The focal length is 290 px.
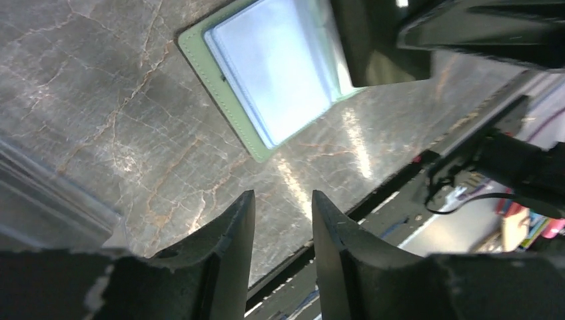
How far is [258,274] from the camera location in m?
0.297

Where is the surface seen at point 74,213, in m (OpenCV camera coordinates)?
(-0.131, 0.032, 0.176)

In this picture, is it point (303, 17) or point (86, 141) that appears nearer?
point (86, 141)

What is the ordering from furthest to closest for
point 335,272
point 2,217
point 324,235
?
point 2,217 > point 324,235 > point 335,272

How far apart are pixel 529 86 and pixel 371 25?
0.384m

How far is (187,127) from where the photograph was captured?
18.8 cm

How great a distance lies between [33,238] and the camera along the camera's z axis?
0.163 meters

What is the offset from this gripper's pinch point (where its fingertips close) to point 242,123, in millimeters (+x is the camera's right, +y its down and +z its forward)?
(-29, -45, 51)

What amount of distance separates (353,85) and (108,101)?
0.152 metres

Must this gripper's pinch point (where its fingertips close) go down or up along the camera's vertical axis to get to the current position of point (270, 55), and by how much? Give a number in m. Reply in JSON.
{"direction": "up", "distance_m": 0.086}

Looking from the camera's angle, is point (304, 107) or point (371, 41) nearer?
point (371, 41)

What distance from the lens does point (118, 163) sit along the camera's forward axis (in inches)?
6.92

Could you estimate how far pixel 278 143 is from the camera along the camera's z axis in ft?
0.721

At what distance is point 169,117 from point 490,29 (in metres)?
0.184

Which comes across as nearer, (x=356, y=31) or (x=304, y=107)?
(x=356, y=31)

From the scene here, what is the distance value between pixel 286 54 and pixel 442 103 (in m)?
0.217

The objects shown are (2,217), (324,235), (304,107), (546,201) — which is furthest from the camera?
(546,201)

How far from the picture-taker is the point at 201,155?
7.94 inches

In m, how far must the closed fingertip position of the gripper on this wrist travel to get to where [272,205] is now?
0.113

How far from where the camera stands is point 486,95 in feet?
1.188

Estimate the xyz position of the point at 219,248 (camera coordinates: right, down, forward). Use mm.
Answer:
(-18, 23, 77)

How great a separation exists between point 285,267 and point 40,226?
8.73 inches

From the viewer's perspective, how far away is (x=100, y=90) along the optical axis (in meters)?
0.154

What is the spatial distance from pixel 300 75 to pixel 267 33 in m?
0.038

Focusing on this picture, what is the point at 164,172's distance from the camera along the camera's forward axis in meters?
0.194

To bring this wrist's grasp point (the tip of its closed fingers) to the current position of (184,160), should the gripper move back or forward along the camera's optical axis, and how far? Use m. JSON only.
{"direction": "forward", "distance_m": 0.048}

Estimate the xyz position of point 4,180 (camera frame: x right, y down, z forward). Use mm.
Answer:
(-147, 10, 149)
